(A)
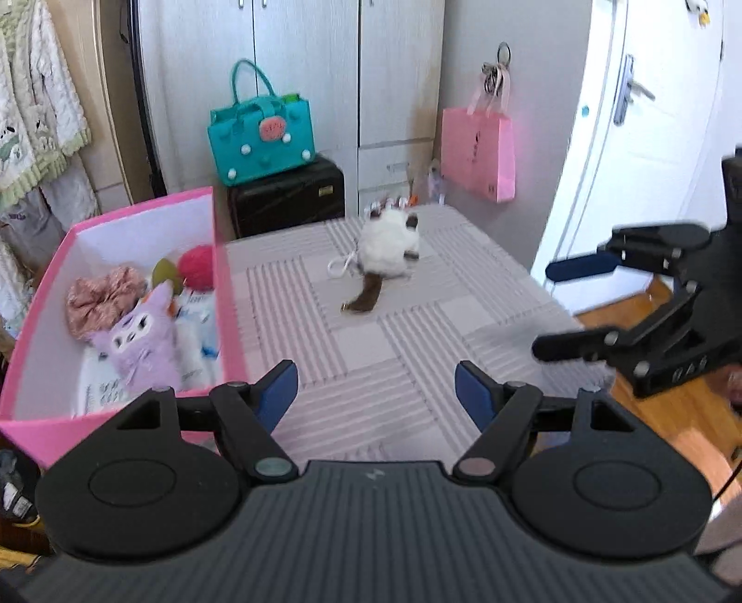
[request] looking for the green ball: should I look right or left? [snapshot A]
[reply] left
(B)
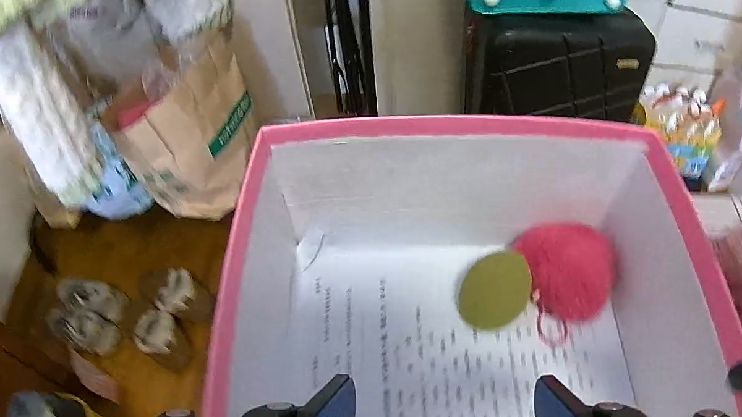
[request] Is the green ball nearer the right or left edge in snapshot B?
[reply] right
